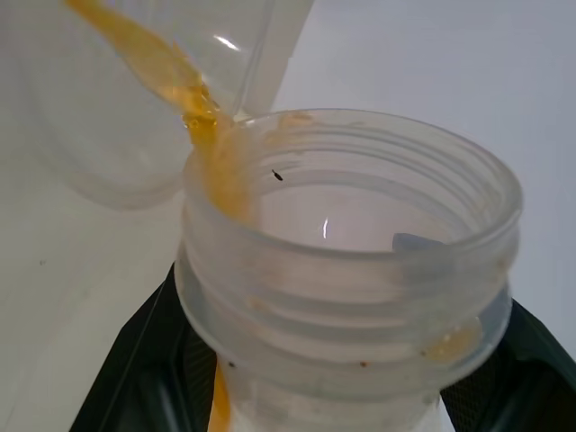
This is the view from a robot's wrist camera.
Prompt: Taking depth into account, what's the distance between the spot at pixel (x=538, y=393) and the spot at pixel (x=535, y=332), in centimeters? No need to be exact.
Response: Approx. 1 centimeter

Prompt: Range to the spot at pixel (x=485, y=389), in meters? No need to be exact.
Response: Approx. 0.07 meters

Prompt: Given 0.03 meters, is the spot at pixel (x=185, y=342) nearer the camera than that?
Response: No

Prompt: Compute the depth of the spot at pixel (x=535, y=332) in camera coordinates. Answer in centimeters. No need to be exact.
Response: Approx. 7 centimeters

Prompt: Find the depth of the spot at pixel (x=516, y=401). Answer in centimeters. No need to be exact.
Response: Approx. 6 centimeters

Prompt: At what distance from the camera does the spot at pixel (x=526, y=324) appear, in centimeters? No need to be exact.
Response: Approx. 7 centimeters

